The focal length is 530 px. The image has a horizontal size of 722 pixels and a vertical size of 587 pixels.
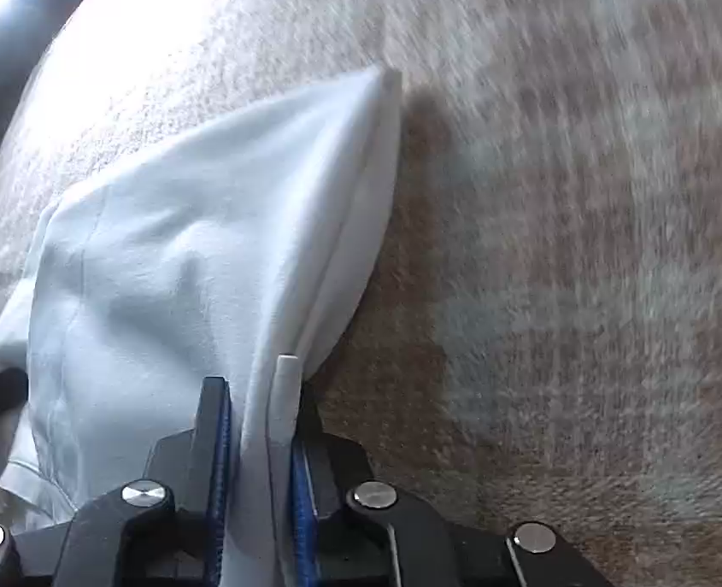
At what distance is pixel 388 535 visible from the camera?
0.077m

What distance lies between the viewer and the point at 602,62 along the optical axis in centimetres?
10.0

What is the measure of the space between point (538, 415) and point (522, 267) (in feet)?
0.094

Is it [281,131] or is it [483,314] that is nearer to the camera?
[483,314]

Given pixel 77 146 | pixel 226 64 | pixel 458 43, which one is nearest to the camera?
pixel 458 43

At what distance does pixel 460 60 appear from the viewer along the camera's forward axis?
0.406 ft

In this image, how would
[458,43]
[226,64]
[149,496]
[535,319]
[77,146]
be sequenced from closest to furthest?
1. [149,496]
2. [535,319]
3. [458,43]
4. [226,64]
5. [77,146]

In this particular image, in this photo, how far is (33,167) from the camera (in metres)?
0.325

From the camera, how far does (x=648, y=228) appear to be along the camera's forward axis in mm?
88

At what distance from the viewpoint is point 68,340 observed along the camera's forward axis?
0.174 meters

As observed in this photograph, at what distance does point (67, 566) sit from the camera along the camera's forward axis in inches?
2.29

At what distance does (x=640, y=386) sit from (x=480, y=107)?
71 millimetres

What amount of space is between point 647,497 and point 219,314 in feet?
0.363

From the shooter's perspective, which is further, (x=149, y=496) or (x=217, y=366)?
(x=217, y=366)

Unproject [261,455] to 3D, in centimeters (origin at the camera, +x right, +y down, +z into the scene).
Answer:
(-1.9, 3.4, 10.4)

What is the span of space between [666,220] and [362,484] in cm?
7.2

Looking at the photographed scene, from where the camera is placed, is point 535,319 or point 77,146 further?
point 77,146

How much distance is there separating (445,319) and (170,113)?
0.161 m

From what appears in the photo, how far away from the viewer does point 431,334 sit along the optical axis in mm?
115

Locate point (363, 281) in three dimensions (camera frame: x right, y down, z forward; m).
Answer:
(0.001, -0.003, 0.135)

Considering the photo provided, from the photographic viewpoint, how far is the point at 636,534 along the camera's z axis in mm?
76

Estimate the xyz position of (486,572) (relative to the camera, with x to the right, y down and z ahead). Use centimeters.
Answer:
(2.1, 4.2, 7.2)
